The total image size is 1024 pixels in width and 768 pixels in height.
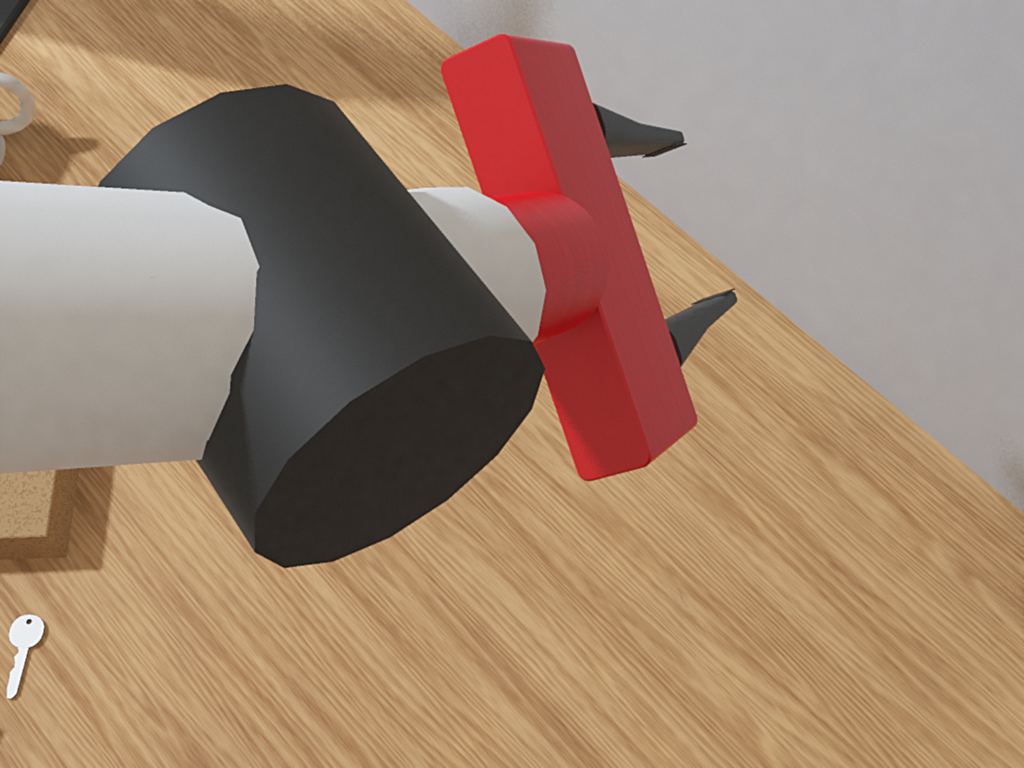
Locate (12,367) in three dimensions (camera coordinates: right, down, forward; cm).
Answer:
(-8.7, -0.3, 21.0)

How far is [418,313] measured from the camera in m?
0.234

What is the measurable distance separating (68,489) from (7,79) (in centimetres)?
30.3

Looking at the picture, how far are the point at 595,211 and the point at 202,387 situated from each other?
0.206 m

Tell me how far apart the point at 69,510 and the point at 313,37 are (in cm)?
42.3

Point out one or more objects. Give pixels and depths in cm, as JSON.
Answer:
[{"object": "key", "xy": [24, 642], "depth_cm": 72.8}]

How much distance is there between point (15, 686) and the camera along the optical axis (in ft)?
2.350

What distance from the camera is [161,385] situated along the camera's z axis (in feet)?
0.742

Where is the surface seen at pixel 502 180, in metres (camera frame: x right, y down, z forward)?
(-0.003, -0.066, 0.394)

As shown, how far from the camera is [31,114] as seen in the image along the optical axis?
88.1 cm

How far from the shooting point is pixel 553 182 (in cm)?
38.7

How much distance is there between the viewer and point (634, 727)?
27.78 inches

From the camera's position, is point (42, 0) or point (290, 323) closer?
point (290, 323)

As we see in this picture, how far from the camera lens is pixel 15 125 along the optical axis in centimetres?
88.7

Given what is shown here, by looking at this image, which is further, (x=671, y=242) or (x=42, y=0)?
(x=42, y=0)

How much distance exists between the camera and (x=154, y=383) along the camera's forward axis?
0.739 feet

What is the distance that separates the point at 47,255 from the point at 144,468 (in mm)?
597

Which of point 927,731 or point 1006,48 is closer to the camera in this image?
point 1006,48
